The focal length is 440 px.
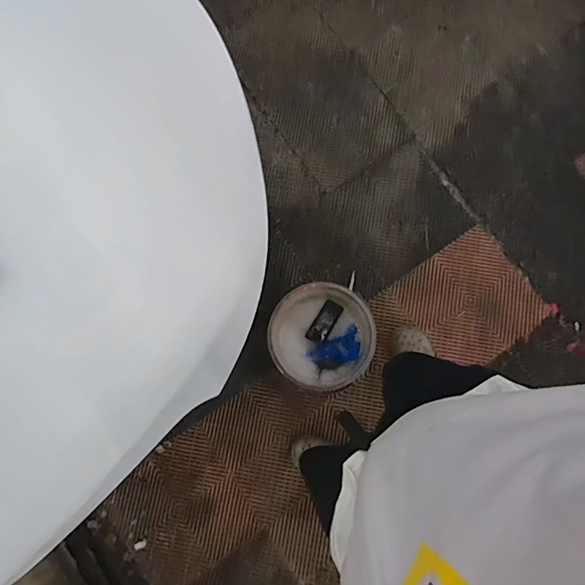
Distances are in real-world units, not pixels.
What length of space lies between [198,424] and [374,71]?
1.466m

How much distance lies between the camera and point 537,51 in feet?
5.531

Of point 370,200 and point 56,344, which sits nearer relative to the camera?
point 56,344

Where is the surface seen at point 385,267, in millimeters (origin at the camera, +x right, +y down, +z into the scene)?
(336, -91, 1594)

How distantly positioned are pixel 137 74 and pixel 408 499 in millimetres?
840

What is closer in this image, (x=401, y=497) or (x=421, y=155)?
(x=401, y=497)

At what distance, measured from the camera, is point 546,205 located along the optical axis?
1587mm

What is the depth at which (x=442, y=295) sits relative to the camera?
154.1 centimetres

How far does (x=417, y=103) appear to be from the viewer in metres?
1.686

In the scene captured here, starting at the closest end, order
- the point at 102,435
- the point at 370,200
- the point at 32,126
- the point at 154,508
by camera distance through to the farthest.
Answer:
the point at 102,435 → the point at 32,126 → the point at 154,508 → the point at 370,200

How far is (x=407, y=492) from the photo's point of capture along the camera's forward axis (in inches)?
15.47

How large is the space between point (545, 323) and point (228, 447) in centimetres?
114.3

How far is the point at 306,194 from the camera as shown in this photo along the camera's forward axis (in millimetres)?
1599

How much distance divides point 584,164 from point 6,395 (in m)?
1.845

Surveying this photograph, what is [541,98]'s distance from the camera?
1.715 metres

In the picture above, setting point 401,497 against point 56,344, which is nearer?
point 401,497

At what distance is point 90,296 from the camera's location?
798 mm

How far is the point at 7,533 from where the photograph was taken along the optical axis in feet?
2.238

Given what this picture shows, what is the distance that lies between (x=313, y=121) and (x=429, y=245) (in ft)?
2.085

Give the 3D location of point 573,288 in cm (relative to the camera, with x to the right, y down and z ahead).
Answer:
(97.0, -1.4, 153.1)

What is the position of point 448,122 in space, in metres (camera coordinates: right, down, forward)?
(0.578, -0.630, 1.642)

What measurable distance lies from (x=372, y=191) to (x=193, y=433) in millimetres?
1053

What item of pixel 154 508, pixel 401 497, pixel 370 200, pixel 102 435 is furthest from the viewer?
pixel 370 200
